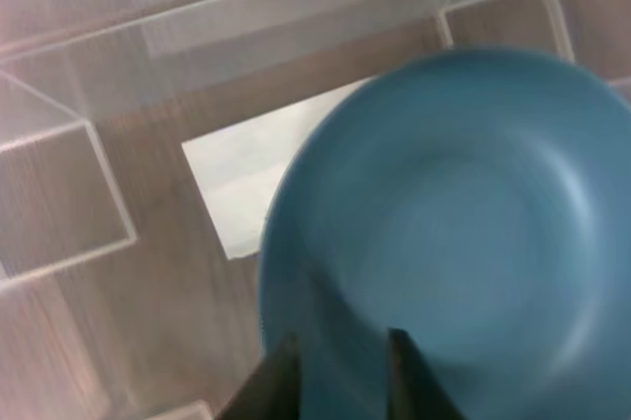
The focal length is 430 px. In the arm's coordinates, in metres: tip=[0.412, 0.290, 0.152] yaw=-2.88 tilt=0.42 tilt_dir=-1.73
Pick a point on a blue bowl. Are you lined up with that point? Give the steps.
Blue bowl: at (477, 227)
Spot straight below the gripper: (292, 265)
Error right in the image ≈ 0.106 m
Error up in the image ≈ 0.014 m
Image right, in the arm's axes = (cos(yaw), sin(yaw)) = (cos(-2.88), sin(-2.88)) = (-0.966, -0.259)
Image up, in the arm's axes = (-sin(yaw), cos(yaw)) = (0.259, -0.966)
Move = error right × image right + error up × image up = 0.106 × (-0.966, -0.259) + 0.014 × (0.259, -0.966) = (-0.099, -0.041) m
Target = tip + move = (0.412, 0.290) + (-0.099, -0.041) = (0.313, 0.249) m
Length of the move = √((-0.099)² + (-0.041)²) = 0.107 m
Lined up (within 0.02 m)? 0.107 ≥ 0.02, so no
